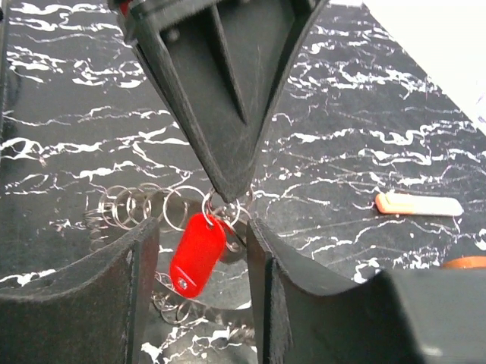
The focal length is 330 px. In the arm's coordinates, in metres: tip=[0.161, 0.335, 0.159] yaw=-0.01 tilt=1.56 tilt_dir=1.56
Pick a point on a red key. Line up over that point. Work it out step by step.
Red key: pixel (200, 248)
Where the gripper would land: (201, 224)
Gap right in the picture ≈ 0.000 m
Gap up in the picture ≈ -0.011 m
Picture right, in the arm's axes = (cos(yaw), sin(yaw)) = (cos(-0.01), sin(-0.01)) = (1.000, -0.010)
Picture up, in the arm's axes = (-sin(yaw), cos(yaw)) = (0.010, 1.000)
Move = gap right × picture right + gap up × picture up = 0.000 × (1.000, -0.010) + (-0.011) × (0.010, 1.000) = (0.000, -0.011) m
Goal = tip + move = (0.161, 0.335) + (0.000, -0.011) = (0.161, 0.324) m
Distance to move = √(0.000² + (-0.011)²) = 0.011 m
Lined up before moving (within 0.02 m)? 0.011 < 0.02, so yes
